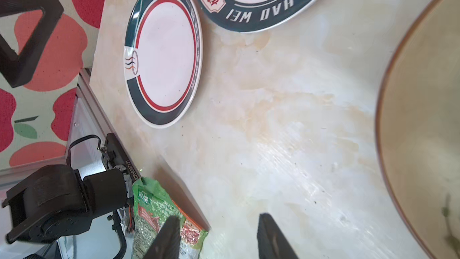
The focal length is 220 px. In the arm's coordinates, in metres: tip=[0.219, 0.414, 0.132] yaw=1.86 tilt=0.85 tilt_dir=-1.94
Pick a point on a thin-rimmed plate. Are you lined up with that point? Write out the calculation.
Thin-rimmed plate: pixel (164, 44)
Spot straight below the gripper: (312, 171)
Offset right in the image ≈ -0.199 m
Offset up in the image ≈ 0.129 m
Image right, in the arm's axes = (cos(yaw), sin(yaw)) = (cos(1.86), sin(1.86)) = (-0.285, 0.958)
Image up, in the arm's axes = (-sin(yaw), cos(yaw)) = (-0.958, -0.285)
Move = offset right × image right + offset up × image up = -0.199 × (-0.285, 0.958) + 0.129 × (-0.958, -0.285) = (-0.067, -0.227) m
New position = tip + move = (0.219, 0.414) + (-0.067, -0.227) = (0.152, 0.187) m
Distance to move = √((-0.067)² + (-0.227)²) = 0.237 m
Lined up (within 0.02 m)? 0.237 ≥ 0.02, so no
